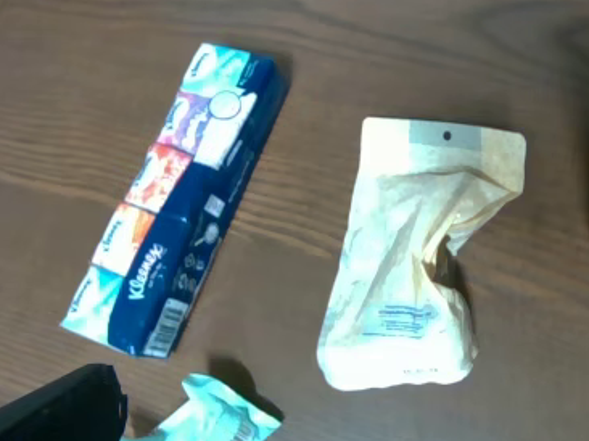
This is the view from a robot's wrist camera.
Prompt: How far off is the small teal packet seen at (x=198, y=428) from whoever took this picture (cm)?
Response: 38.5cm.

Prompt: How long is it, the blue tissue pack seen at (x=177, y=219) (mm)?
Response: 266mm.

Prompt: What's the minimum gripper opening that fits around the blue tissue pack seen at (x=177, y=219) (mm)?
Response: 85mm.

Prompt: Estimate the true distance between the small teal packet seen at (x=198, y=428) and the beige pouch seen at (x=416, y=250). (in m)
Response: 0.208m.

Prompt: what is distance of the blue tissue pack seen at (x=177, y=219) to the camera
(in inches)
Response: 16.2in.

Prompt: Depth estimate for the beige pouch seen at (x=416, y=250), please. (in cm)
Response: 38.8cm.

